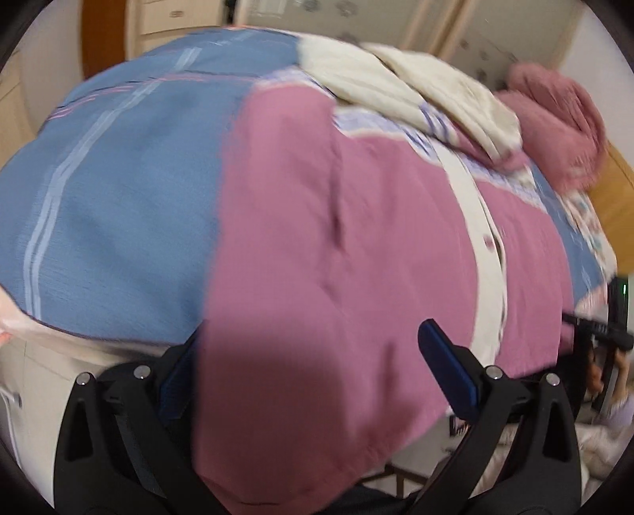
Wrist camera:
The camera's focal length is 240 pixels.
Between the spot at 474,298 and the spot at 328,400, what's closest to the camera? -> the spot at 328,400
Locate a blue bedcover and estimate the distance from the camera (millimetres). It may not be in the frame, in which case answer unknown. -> 118,166, 142 mm
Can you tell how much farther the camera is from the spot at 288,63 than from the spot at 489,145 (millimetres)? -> 58 mm
